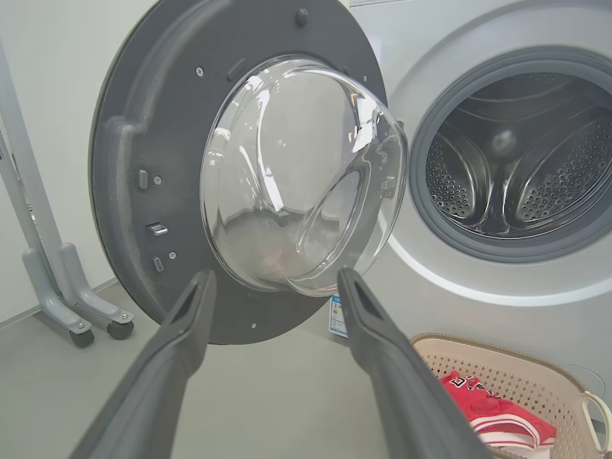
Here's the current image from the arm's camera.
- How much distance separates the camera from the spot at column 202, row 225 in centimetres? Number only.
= 28.9
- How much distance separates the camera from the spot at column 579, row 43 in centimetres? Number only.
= 41.9
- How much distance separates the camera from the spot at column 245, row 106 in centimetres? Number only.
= 28.0
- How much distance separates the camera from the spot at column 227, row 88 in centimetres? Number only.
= 27.2
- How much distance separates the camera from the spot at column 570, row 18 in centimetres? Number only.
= 41.2
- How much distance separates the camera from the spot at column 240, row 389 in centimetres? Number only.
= 62.7
